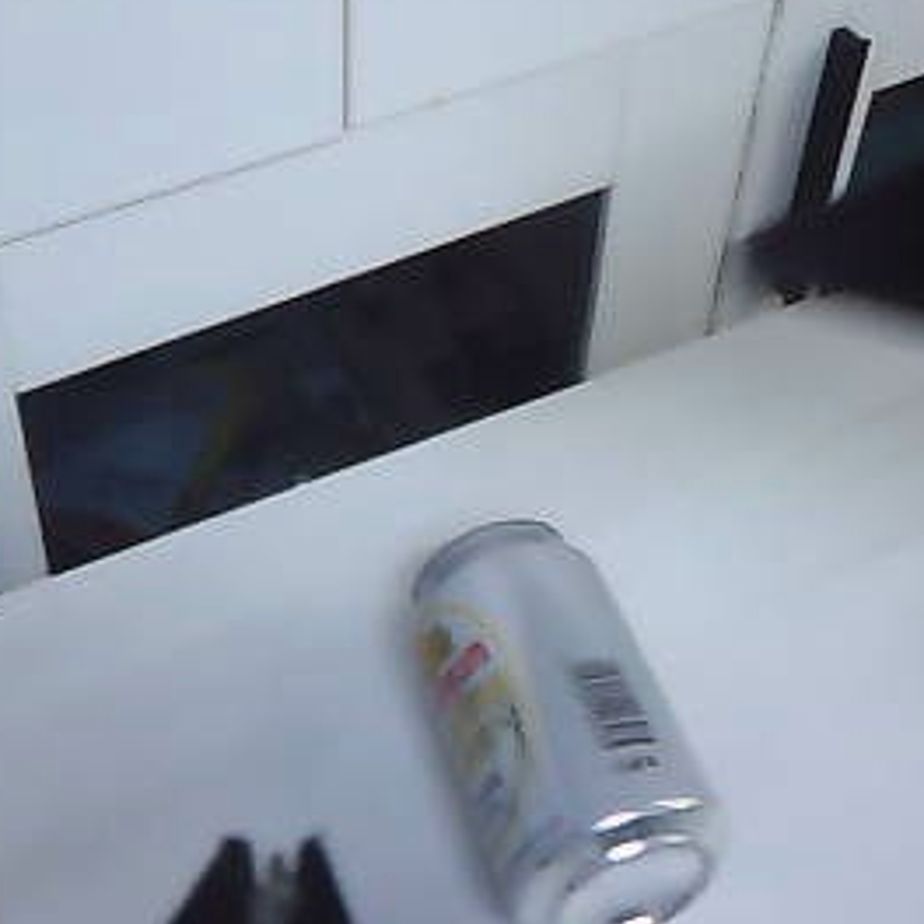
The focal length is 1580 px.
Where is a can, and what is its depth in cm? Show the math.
Location: (586, 796)
Edges: (458, 779), (657, 683)
Size in the image = sqrt((657 - 458)**2 + (779 - 683)**2) = 221 px
Actual size ~ 6.5 cm
Depth = focal length * actual size / size in the image = 1580 * 6.5 / 221 = 46.5 cm
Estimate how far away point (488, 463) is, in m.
0.603
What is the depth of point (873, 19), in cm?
68.2
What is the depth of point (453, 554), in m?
0.501
